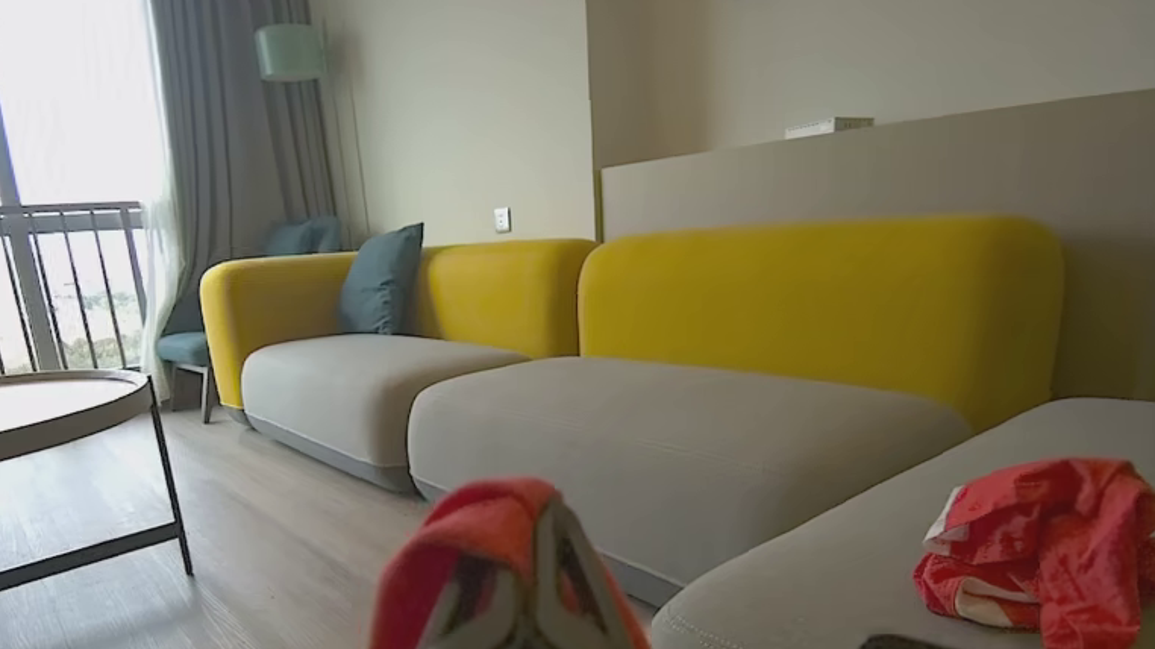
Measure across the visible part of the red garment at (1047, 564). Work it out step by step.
Actual size ≈ 13.3 cm
Edge pixels: (1023, 627), (1090, 458)
Size in the image = √((1090 - 1023)² + (627 - 458)²) = 182 px
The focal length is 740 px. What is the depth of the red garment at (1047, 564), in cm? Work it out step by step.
Depth = focal length · actual size / size in the image = 740 · 13.3 / 182 = 54.1 cm
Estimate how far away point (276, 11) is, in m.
3.222
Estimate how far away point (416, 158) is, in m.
2.983
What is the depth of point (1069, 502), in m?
0.532
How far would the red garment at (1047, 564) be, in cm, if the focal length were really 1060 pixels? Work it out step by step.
Depth = focal length · actual size / size in the image = 1060 · 13.3 / 182 = 77.5 cm
